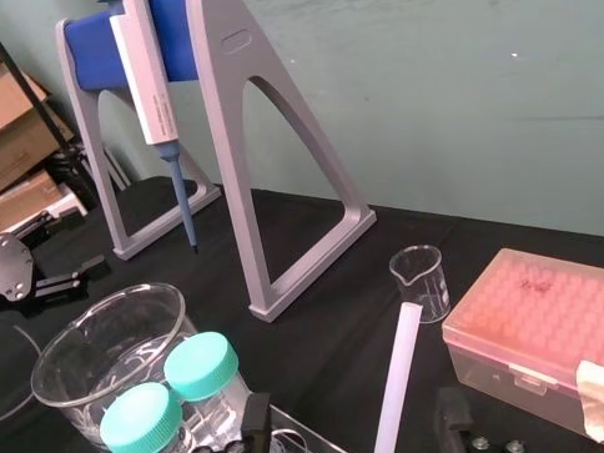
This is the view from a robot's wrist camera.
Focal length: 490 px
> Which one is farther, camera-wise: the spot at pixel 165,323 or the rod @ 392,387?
Farther: the spot at pixel 165,323
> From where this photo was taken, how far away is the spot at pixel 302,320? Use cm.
Depth: 42.8 centimeters.
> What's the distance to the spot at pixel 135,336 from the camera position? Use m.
It's about 0.336 meters away.
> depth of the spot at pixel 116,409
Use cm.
About 22.7 centimeters from the camera.
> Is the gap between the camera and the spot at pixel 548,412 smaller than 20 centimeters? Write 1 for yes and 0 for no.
0
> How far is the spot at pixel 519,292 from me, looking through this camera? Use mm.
The spot at pixel 519,292 sits about 295 millimeters away.
